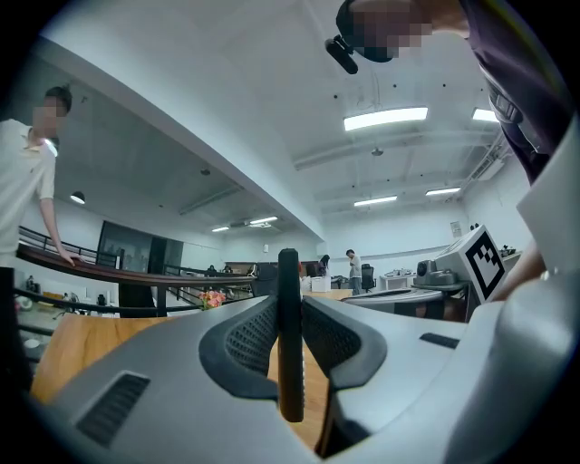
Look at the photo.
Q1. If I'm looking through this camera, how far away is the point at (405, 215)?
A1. Depth: 444 centimeters.

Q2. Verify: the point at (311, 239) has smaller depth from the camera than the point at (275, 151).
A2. No.

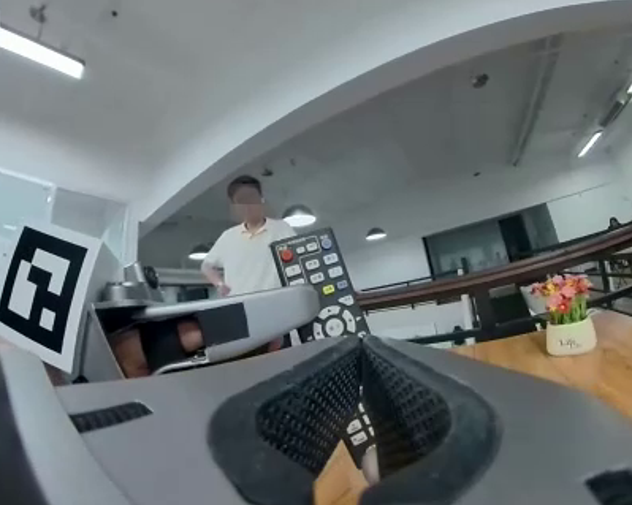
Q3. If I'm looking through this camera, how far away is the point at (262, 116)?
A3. Depth: 166 centimeters.

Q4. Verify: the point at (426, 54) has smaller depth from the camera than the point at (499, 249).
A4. Yes.

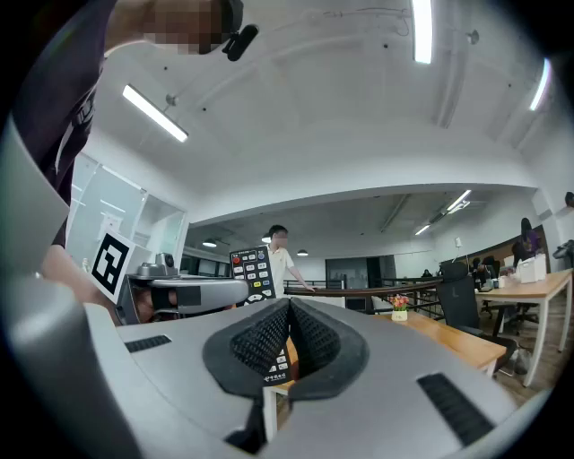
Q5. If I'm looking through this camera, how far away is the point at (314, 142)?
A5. Depth: 218 centimeters.

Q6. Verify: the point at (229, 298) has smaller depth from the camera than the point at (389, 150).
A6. Yes.

